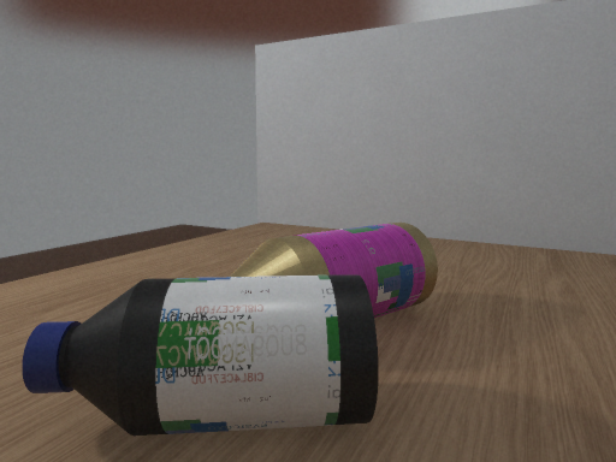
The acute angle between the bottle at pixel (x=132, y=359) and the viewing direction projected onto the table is 85°.
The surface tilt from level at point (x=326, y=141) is 90°.
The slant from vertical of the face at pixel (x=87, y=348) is 27°.
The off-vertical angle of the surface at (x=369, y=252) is 43°.
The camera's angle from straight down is 80°.
